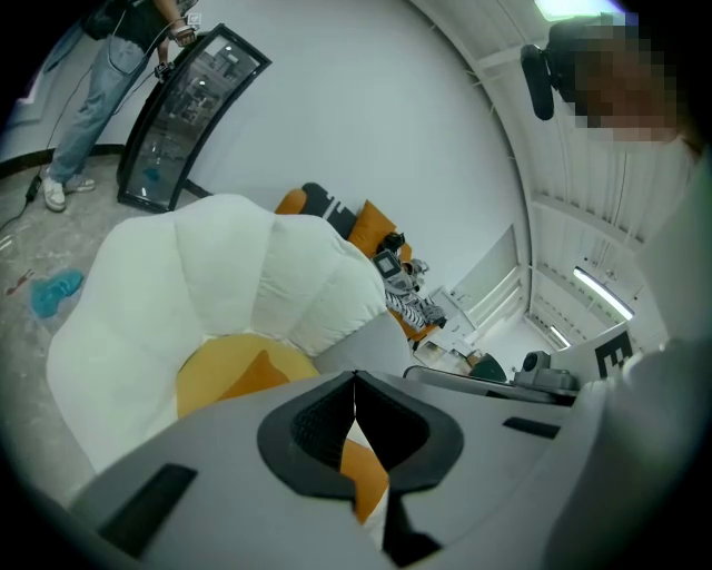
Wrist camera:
distance from camera to the surface at (463, 232) - 1.86 metres
d(the surface at (261, 197), the cushion located at (250, 373)) - 1.42 metres
more distant of the cushion located at (250, 373) / the surface at (261, 197) - the surface at (261, 197)
Distance (the surface at (393, 175), the surface at (407, 284)) - 0.99 metres
farthest of the surface at (497, 272) and the surface at (393, 175) - the surface at (497, 272)
